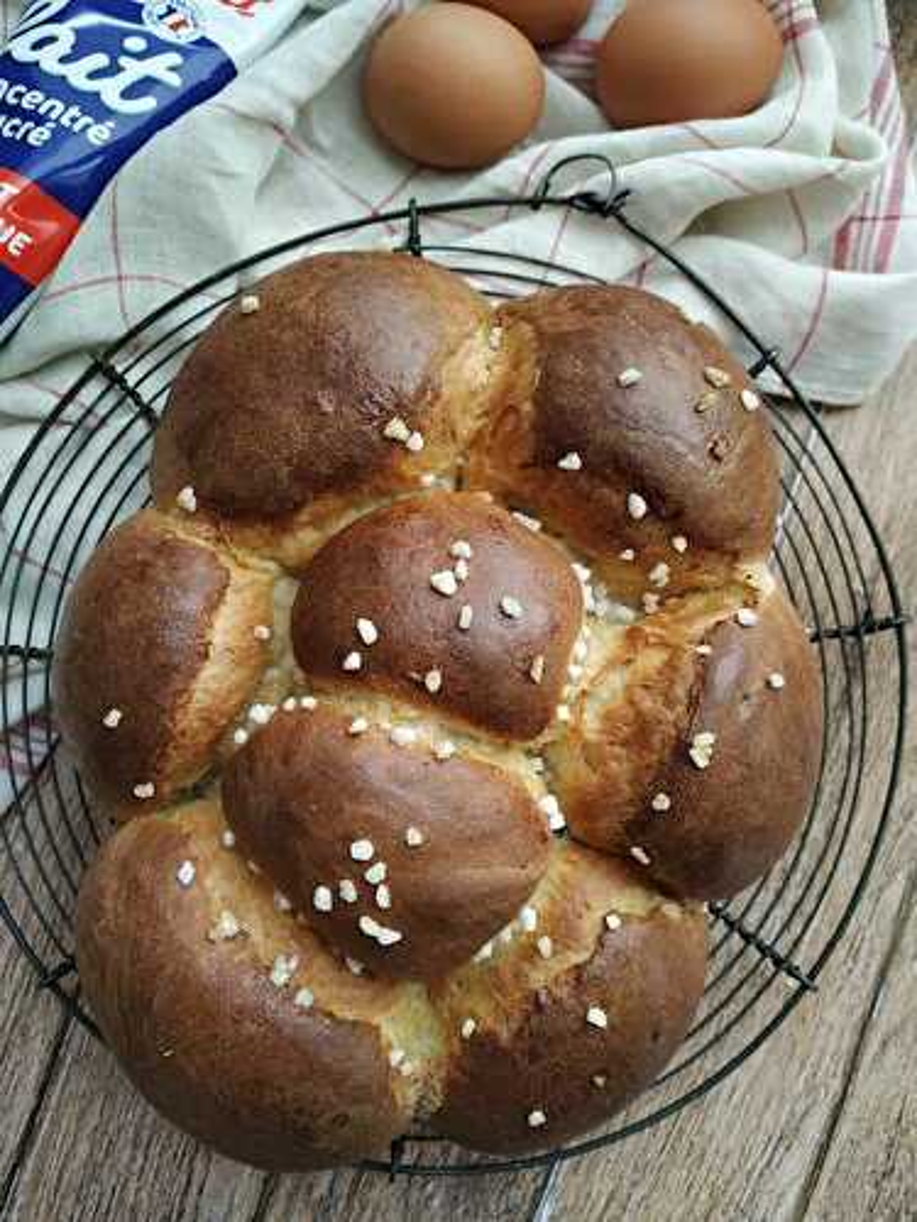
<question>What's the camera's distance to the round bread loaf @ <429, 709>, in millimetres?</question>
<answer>about 560mm</answer>
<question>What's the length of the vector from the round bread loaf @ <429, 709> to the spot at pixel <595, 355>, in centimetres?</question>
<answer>about 11.5cm</answer>
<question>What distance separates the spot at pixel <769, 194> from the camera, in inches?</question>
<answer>about 27.4in</answer>
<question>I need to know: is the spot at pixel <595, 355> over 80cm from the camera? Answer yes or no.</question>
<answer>no</answer>
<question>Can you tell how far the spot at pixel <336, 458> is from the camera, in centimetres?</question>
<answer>about 57.6cm</answer>
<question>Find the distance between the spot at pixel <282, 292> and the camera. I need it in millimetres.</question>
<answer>about 594mm</answer>
